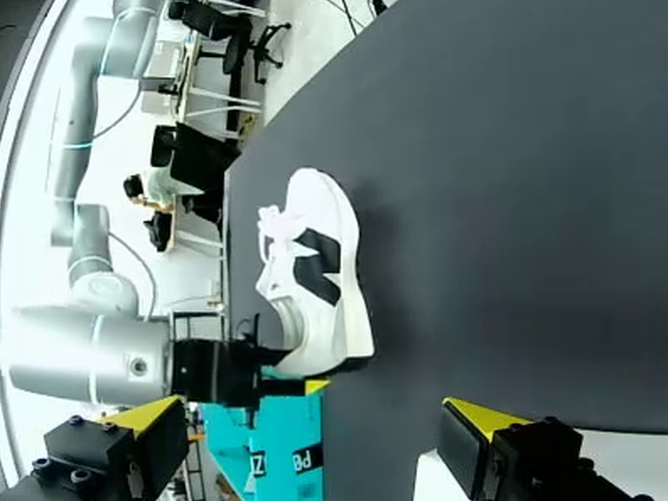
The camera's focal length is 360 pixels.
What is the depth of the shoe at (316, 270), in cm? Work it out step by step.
Actual span ≈ 12.3 cm
Edge pixels: (259, 278), (354, 266)
Span in the image = √((354 − 259)² + (278 − 266)²) = 96 px
Distance from the camera = focal length × actual span / span in the image = 360 × 12.3 / 96 = 46.1 cm
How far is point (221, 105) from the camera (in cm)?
356.1
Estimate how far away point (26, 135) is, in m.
2.583
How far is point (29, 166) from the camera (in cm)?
261.7
